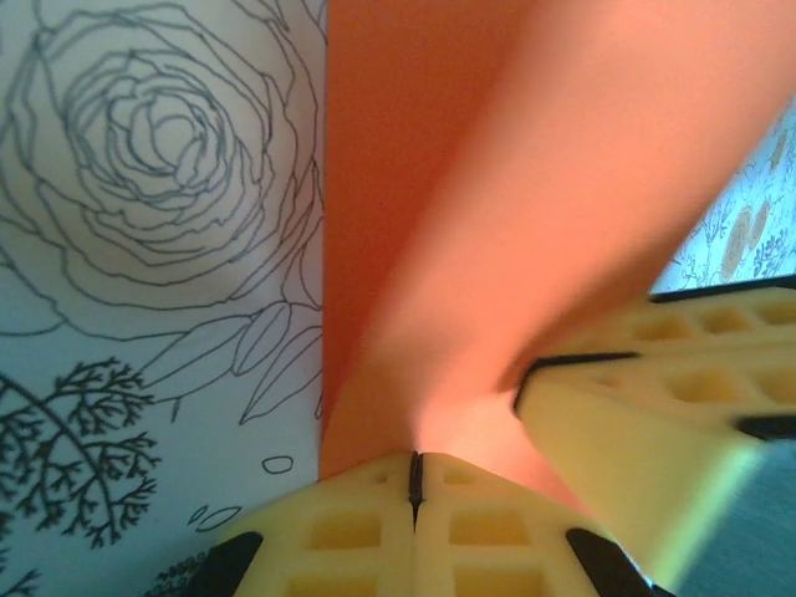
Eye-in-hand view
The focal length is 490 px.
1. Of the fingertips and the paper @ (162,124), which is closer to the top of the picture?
the paper @ (162,124)
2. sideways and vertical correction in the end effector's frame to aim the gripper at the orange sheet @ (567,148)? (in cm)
3.1cm right, 5.7cm up
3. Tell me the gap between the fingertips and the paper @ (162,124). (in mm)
about 74mm
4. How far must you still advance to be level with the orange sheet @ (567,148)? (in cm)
about 3.0cm
